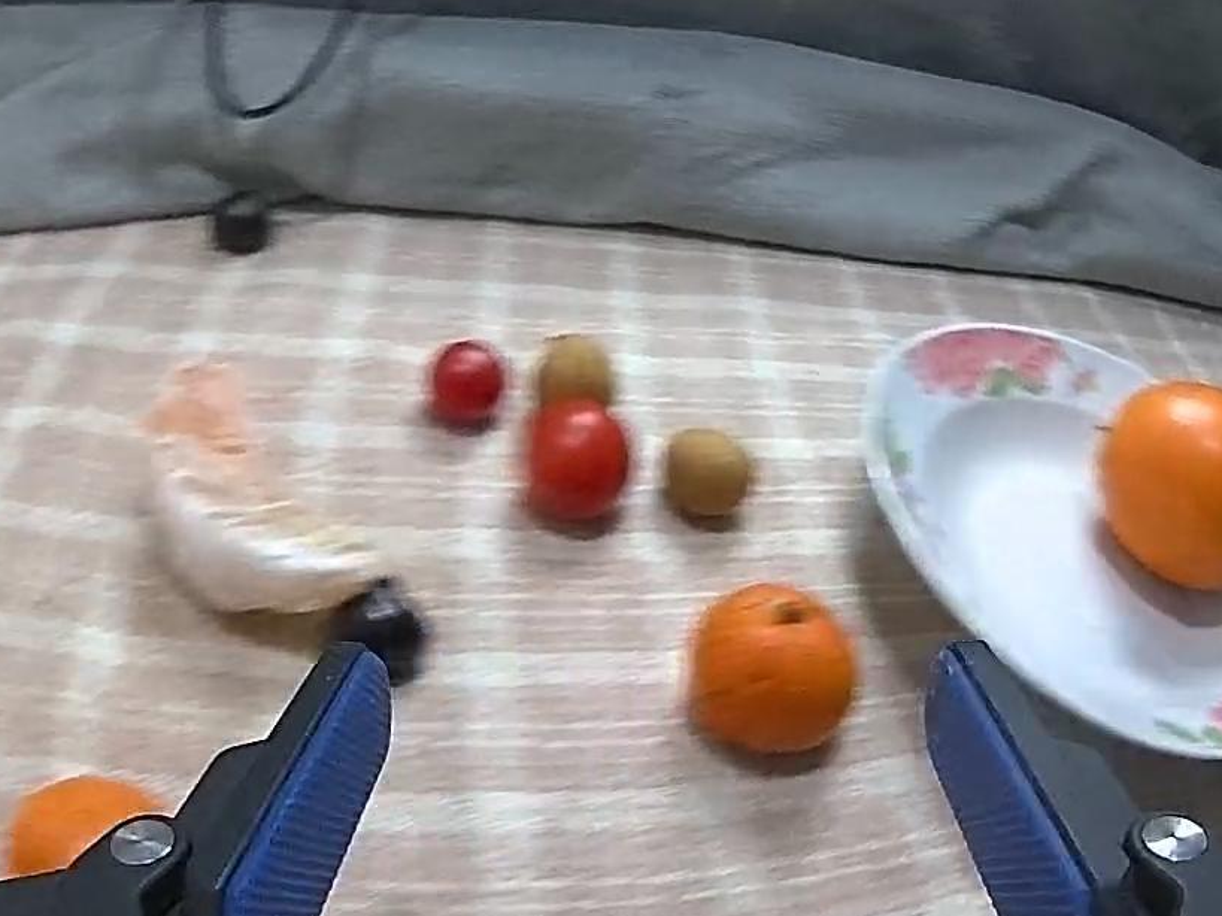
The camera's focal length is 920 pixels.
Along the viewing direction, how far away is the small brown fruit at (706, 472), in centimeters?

25.3 cm

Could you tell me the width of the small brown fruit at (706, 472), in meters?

0.026 m

